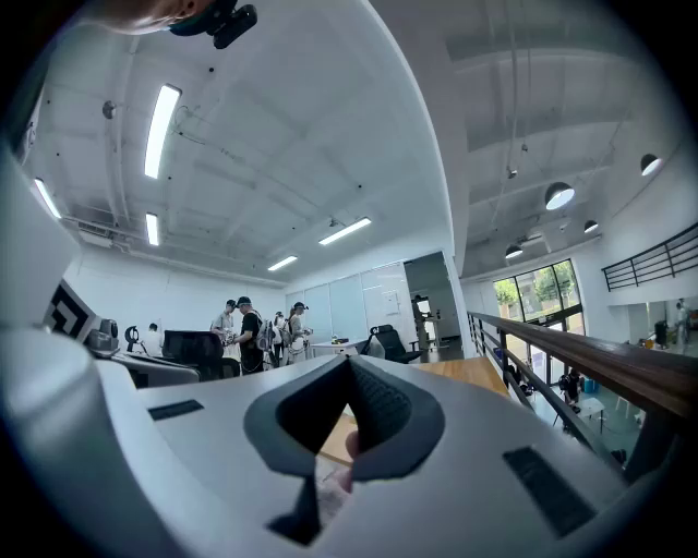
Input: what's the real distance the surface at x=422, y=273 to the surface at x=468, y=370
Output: I'd say 5.42 meters.
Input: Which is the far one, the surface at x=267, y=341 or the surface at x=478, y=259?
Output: The surface at x=478, y=259 is more distant.
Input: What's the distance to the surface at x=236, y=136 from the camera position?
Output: It's 1.69 meters away.
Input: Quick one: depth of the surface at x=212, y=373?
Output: Roughly 0.64 meters from the viewpoint.
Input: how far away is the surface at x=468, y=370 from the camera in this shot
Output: It's 0.75 meters away.
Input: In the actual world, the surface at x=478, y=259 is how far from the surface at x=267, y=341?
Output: Estimated: 6.39 meters.
